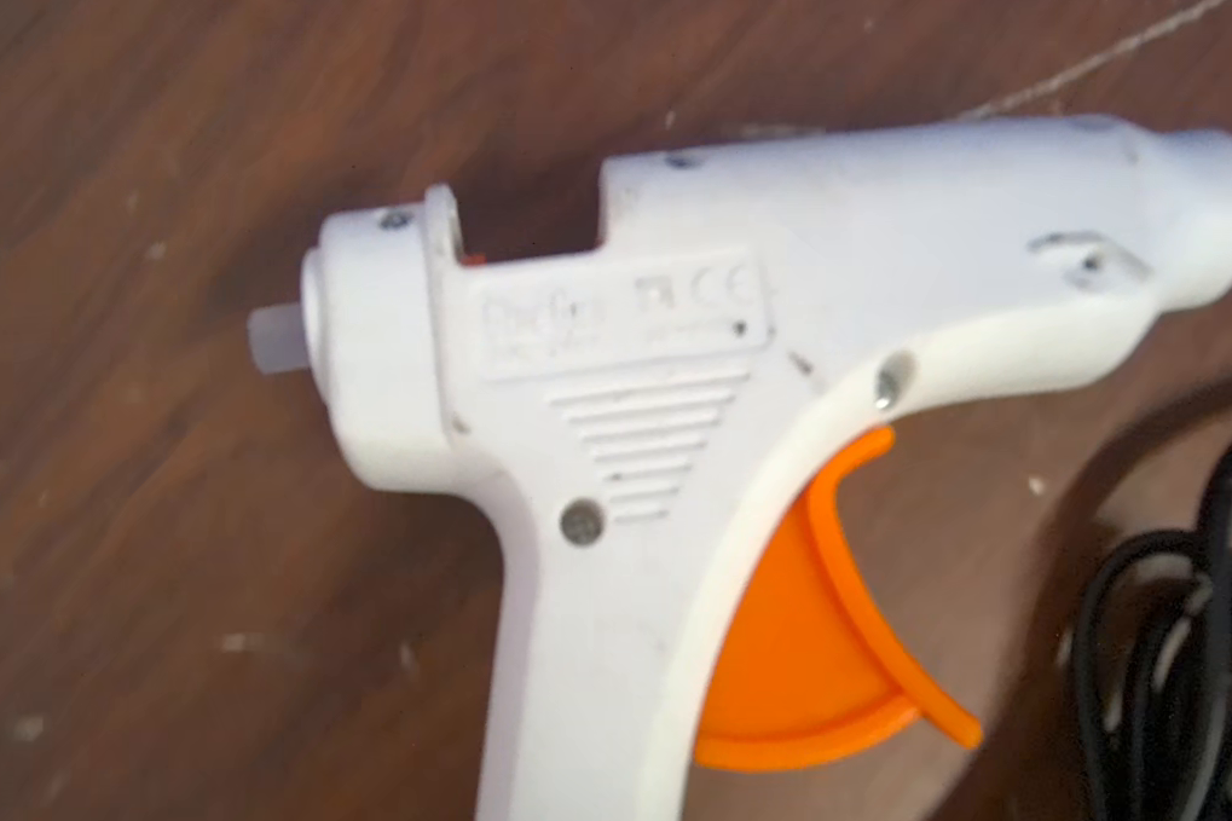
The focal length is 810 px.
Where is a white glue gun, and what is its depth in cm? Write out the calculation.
Position in the image: (647, 393)
Endpoints: (325, 222), (906, 653)
Size in pixels = sqrt((906 - 325)^2 + (653 - 222)^2) = 723 px
True size: about 7.9 cm
Distance = focal length * true size / size in pixels = 810 * 7.9 / 723 = 8.9 cm
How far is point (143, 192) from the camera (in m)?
0.109
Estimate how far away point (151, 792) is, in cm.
10.5
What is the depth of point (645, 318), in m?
0.086
